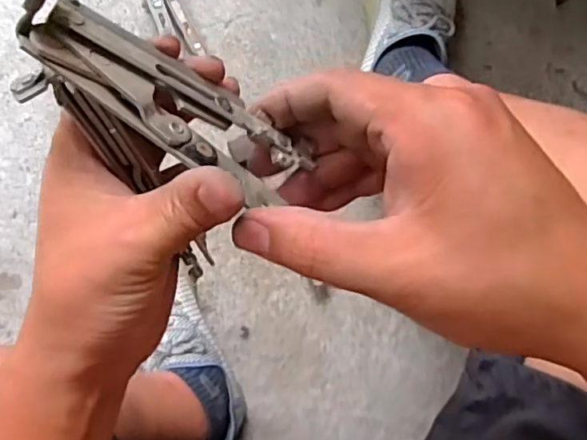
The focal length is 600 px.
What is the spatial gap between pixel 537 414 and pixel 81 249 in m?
0.287

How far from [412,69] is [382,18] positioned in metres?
0.108

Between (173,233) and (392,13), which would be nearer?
(173,233)

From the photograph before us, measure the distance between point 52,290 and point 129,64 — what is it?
10.4cm

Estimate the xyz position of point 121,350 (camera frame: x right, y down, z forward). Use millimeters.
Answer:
(-80, 59, 271)

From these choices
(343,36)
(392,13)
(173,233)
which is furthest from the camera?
(343,36)

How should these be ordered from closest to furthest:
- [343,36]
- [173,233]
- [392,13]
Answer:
[173,233] < [392,13] < [343,36]

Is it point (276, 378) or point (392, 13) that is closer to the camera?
point (392, 13)

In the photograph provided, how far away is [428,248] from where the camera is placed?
22.9 centimetres

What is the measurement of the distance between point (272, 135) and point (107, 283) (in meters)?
0.100

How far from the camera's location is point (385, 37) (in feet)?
2.341

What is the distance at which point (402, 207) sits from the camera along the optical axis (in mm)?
241

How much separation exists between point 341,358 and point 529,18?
0.515 meters

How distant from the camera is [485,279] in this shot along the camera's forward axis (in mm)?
227

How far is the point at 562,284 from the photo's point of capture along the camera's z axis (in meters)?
0.228

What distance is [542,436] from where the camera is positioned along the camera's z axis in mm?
385

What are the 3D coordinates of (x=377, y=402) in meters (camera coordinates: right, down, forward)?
(0.100, 0.231, 0.835)

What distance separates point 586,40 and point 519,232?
0.717m

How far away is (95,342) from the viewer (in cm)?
25.8

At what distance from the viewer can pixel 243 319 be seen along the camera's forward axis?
812mm

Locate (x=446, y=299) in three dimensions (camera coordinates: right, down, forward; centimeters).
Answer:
(5.2, 2.7, 23.0)

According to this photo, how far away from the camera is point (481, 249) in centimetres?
22.6

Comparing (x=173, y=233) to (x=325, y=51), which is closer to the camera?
(x=173, y=233)
